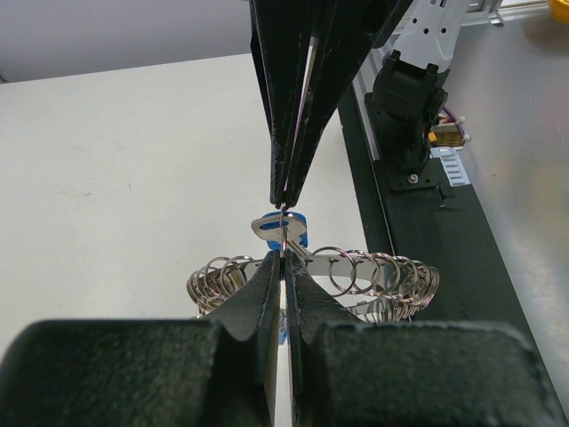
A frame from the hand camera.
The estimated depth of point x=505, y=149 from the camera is 52.1 cm.
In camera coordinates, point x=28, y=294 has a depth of 46.7 cm.
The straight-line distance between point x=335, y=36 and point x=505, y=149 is 52.1 cm.
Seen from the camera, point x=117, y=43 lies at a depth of 69.2 cm.
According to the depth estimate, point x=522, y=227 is 46.1 cm from the camera.
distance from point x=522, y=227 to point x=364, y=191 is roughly 21.3 cm
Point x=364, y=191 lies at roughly 51.3 cm from the camera.
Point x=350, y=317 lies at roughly 8.1 cm from the camera.
